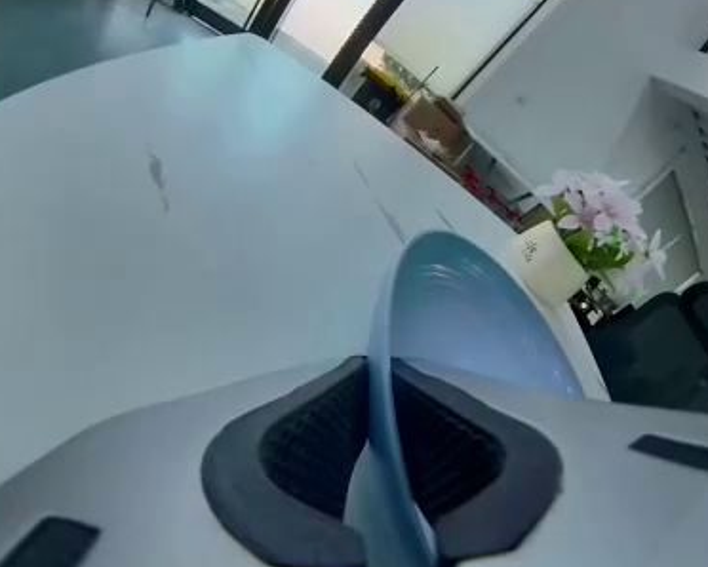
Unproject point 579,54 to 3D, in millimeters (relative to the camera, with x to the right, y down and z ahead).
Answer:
(1832, -1743, 1428)

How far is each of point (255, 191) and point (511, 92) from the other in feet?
8.356

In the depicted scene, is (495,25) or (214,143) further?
(495,25)

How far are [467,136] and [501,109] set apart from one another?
535 millimetres

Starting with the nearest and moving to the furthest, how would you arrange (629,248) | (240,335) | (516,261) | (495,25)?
(240,335) < (629,248) < (516,261) < (495,25)

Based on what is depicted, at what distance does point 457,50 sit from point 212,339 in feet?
9.003

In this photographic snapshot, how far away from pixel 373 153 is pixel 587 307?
14.590 feet

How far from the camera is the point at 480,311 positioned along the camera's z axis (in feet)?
0.607

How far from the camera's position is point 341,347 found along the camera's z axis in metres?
0.149

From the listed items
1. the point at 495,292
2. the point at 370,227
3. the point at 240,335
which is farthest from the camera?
the point at 370,227

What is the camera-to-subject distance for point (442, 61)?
74.60 inches

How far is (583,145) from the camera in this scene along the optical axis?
2002mm

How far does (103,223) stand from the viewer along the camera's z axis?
10.0cm

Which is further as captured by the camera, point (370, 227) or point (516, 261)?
point (516, 261)

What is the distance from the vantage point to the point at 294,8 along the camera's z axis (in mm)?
1656

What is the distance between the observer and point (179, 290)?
0.112 m

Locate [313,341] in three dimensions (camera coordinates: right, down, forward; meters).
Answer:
(-0.020, 0.028, 0.140)

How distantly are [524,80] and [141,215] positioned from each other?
8.709 feet

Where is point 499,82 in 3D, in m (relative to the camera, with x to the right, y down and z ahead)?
(1.168, -1.551, 1.744)

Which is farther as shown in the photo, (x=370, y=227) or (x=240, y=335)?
(x=370, y=227)

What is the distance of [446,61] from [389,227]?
2.565 metres

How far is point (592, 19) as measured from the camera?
1197 millimetres

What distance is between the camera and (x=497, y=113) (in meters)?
1.927
